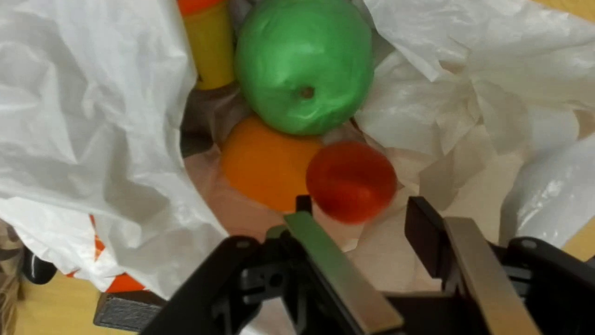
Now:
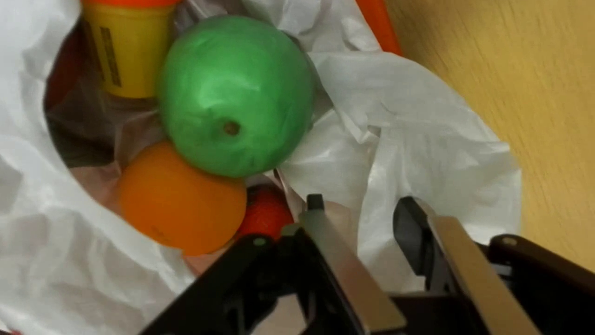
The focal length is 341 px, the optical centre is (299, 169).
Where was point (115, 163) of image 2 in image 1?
[214, 145]
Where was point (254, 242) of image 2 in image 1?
on the gripper
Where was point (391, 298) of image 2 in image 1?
on the gripper
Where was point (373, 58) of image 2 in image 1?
out of view
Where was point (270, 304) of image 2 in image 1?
on the gripper
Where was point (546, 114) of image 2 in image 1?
out of view
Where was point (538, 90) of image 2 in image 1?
out of view
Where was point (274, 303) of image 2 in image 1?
on the gripper
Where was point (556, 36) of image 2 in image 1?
out of view
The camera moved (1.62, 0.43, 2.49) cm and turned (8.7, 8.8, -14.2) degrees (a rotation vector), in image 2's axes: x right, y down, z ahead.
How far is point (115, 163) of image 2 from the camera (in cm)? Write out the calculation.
In image 1: (214, 145)
Lens distortion: small
Corrected for the turn = (214, 145) rotated by (-8.7, -8.8, 14.2) degrees = (159, 169)
Shift in x = 159 - 115 = 44 px
Pixels from centre = 159 - 299 = -140 px
Depth = (focal length × move right - pixels from centre × move ahead) / shift = (341 × 1.62 - (-140) × 2.49) / 44 = (552.42 - (-348.6)) / 44 = 901.02 / 44 = 20.5 cm
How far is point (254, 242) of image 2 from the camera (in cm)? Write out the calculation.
In image 1: it moves with the camera, so can't triangulate
Depth ≈ 11.5 cm
